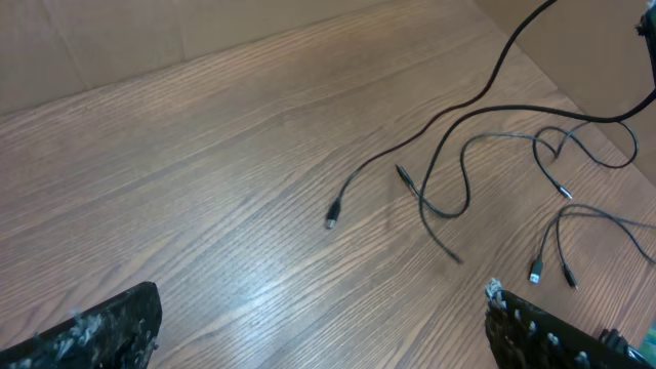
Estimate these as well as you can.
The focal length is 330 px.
**Looking from the camera, how much further away is pixel (533, 292) than pixel (166, 293)?**
By about 13.9 centimetres.

**I need to know which of pixel (394, 35) and pixel (437, 168) is farther from the camera.**
My answer is pixel (394, 35).

**Quick one: depth of pixel (630, 147)?**
It's roughly 74.2 centimetres from the lens.

**At what distance from the camera does pixel (392, 36) appear?**
Maybe 71.2 centimetres.

**What's the length of the vector from pixel (392, 36) to pixel (533, 292)?**
About 56.0 centimetres, straight-line.

**How far from the camera would you say pixel (418, 66) is?**
I'd say 69.5 centimetres.

